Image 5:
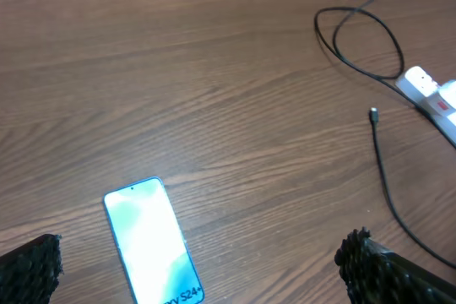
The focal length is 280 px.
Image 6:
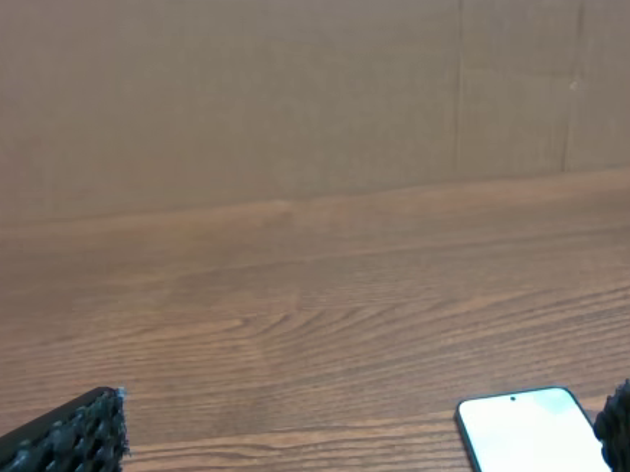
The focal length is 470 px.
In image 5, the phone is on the left.
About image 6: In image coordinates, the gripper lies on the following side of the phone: left.
